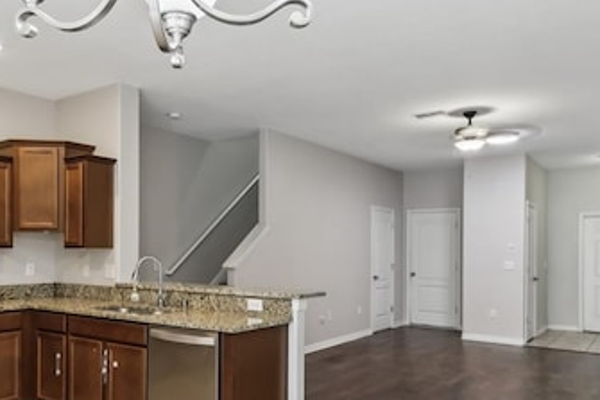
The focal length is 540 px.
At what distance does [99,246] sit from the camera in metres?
4.29

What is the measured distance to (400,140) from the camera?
7001 millimetres

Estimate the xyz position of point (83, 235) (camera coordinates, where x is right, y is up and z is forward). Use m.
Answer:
(-1.77, -0.29, 4.20)

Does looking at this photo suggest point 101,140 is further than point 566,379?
No

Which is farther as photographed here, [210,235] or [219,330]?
[210,235]

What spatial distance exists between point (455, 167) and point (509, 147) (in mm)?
1645

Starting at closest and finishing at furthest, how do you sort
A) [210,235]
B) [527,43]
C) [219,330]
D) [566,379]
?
[219,330]
[527,43]
[566,379]
[210,235]

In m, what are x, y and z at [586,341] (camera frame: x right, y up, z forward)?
(4.04, -2.06, 8.14)

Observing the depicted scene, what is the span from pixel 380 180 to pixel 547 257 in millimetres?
3020

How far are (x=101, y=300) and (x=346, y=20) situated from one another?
9.53 ft

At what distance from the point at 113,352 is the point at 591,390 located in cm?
448

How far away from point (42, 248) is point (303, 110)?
9.27ft

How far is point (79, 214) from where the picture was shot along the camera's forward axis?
4.17m

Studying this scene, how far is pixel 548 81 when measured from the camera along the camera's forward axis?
15.4 ft

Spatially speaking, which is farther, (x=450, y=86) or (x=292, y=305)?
(x=450, y=86)

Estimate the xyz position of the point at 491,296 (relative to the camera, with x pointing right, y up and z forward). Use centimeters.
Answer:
(267, -140, 796)

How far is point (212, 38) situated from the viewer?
3.62m

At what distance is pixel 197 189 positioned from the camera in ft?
22.3

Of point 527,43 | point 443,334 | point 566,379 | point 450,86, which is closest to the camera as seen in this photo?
point 527,43

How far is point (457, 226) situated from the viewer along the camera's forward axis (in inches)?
363

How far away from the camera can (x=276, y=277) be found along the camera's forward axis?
20.4 feet

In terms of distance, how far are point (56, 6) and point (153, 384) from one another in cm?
233

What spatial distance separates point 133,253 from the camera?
14.7ft
